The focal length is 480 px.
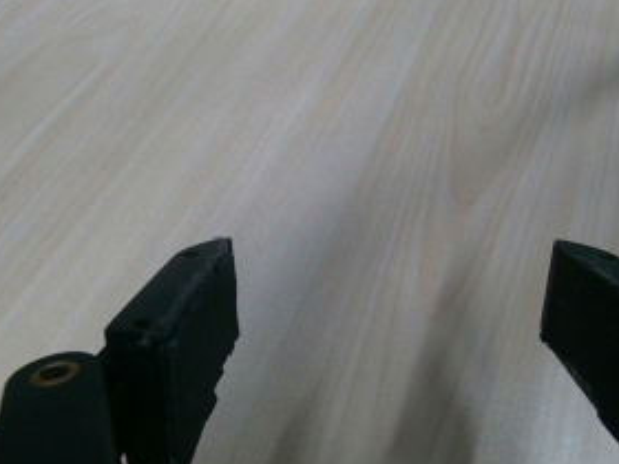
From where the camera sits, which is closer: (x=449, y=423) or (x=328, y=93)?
(x=449, y=423)

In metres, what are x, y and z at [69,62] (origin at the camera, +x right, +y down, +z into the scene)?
(-0.100, -0.071, 0.209)

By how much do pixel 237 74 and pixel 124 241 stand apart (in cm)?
8.5

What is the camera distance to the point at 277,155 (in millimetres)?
176

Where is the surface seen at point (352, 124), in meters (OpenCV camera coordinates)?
(0.017, -0.041, 0.182)

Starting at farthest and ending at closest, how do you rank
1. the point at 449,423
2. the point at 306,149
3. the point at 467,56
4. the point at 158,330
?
1. the point at 467,56
2. the point at 306,149
3. the point at 449,423
4. the point at 158,330

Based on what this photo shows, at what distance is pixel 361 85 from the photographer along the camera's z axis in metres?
0.193

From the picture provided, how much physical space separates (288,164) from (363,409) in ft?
0.290

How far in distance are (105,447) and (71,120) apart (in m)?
0.166

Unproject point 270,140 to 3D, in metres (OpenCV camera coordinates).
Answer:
(-0.014, -0.034, 0.180)

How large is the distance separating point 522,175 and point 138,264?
13.4 cm

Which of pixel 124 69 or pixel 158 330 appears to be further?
pixel 124 69

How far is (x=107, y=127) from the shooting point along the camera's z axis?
188 mm

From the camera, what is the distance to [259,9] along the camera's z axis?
0.223 metres

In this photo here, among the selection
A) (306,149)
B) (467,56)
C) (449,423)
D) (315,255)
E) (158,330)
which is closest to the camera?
(158,330)

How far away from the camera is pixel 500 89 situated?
18.9 cm

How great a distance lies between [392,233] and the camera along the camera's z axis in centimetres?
15.6

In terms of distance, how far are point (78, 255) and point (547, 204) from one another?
156 mm

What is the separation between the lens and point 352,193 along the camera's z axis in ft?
0.541

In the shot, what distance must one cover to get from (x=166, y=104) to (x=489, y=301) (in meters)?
0.141

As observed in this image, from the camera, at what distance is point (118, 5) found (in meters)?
0.230

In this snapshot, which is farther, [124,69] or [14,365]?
[124,69]

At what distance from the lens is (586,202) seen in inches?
6.20
